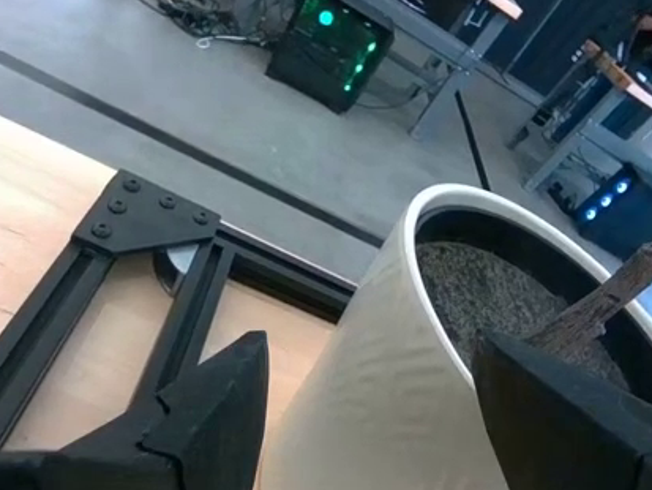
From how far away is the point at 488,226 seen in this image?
206mm

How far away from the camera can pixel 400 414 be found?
13.4 centimetres

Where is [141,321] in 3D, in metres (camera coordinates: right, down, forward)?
(-0.090, 0.037, 0.246)

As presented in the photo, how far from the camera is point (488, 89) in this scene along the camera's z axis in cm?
478.4

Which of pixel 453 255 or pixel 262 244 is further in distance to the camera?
pixel 262 244

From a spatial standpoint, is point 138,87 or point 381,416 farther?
point 138,87

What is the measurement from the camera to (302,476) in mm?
182

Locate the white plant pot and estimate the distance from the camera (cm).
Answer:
(447, 369), 12.0 cm

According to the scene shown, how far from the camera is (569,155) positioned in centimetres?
331.7

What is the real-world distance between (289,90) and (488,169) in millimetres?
1399

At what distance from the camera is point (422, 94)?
3.331 meters

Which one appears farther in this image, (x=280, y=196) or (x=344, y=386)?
(x=280, y=196)

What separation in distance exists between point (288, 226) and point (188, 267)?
1.594 meters

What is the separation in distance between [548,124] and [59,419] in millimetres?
4044

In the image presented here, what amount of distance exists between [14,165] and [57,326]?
11.2cm

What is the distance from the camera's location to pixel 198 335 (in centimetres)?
24.6

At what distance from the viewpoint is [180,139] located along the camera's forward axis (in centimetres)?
191.6

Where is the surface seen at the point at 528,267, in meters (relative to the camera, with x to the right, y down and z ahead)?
(0.085, 0.010, 0.214)
